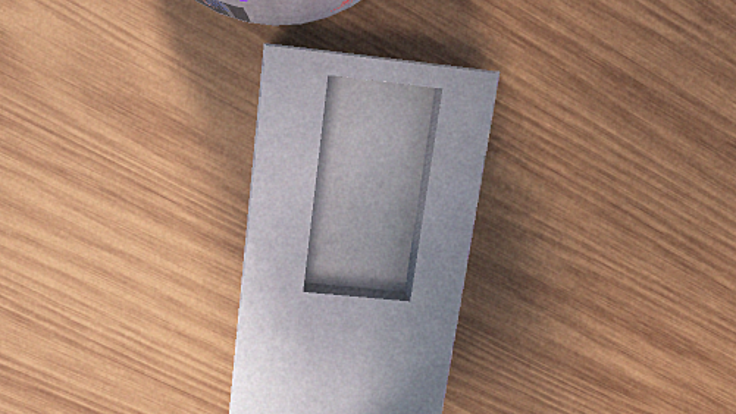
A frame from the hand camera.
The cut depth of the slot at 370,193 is 7 millimeters.
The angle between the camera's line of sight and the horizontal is 76 deg.
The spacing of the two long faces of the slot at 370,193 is 26 millimeters.
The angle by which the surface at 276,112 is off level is 0 deg.
